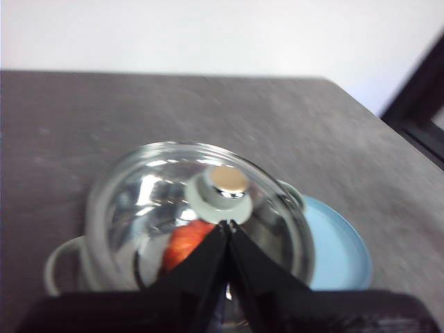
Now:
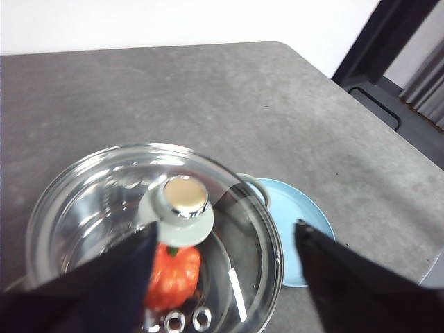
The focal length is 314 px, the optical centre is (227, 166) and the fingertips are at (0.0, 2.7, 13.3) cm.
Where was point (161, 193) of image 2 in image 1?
[208, 175]
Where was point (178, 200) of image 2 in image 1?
[222, 184]
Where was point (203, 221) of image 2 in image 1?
[241, 208]
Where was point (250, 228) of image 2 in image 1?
[282, 227]
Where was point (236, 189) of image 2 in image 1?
[272, 192]
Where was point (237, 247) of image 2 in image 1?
[267, 245]
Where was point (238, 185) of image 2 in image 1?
[274, 188]
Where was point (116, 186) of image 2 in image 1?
[166, 180]
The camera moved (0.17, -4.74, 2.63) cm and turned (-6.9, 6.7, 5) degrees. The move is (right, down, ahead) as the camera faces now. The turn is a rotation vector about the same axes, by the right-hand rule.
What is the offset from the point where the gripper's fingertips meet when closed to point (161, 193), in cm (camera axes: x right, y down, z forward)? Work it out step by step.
In image 1: (208, 175)
Lens distortion: small
Without the rotation = (208, 175) rotated by (6.9, -6.7, -5) degrees = (170, 140)
Disparity in y = 140 - 193 = -53 px
Pixels from centre = 140 - 166 = -26 px
Depth = (focal length · move down - pixels from centre · move ahead) / disparity = (314 · (-4.74) - (-26) · 2.63) / (-53) = (-1488.36 - (-68.38)) / (-53) = -1419.98 / (-53) = 26.8 cm
Right of the camera = (x - centre x) · depth / focal length = (161 - 227) · 26.8 / 314 = -5.6 cm
Down from the camera = (y - centre y) · depth / focal length = (193 - 166) · 26.8 / 314 = 2.3 cm
From the fingertips = (right, down, depth) - fingertips = (-5.6, 2.3, 26.8) - (0.0, 2.7, 13.3) = (-5.6, -0.4, 13.5) cm
Is that point where the fingertips would close? no
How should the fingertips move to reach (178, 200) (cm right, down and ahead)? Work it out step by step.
In image 1: (222, 184)
Lens distortion: small
Without the rotation = (222, 184) rotated by (6.9, -6.7, -5) degrees = (185, 148)
Disparity in y = 148 - 200 = -52 px
Pixels from centre = 148 - 166 = -18 px
Depth = (focal length · move down - pixels from centre · move ahead) / disparity = (314 · (-4.74) - (-18) · 2.63) / (-52) = (-1488.36 - (-47.34)) / (-52) = -1441.02 / (-52) = 27.7 cm
Right of the camera = (x - centre x) · depth / focal length = (178 - 227) · 27.7 / 314 = -4.3 cm
Down from the camera = (y - centre y) · depth / focal length = (200 - 166) · 27.7 / 314 = 3.0 cm
From the fingertips = (right, down, depth) - fingertips = (-4.3, 3.0, 27.7) - (0.0, 2.7, 13.3) = (-4.3, 0.3, 14.4) cm
Is that point where the fingertips would close? no
